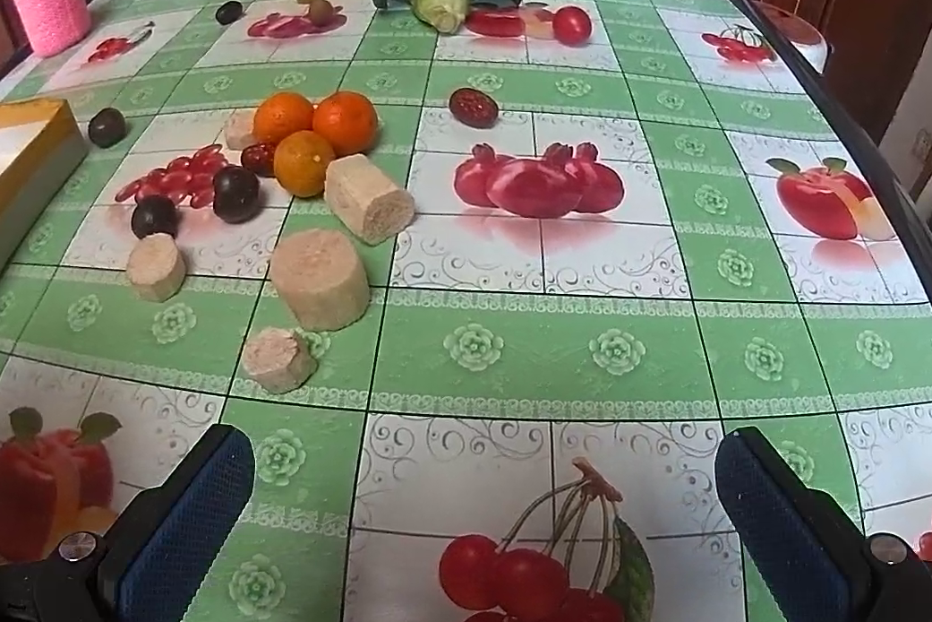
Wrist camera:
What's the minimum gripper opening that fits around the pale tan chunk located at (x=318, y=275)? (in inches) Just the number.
1.4
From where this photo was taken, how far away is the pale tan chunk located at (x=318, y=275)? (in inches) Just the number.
8.1
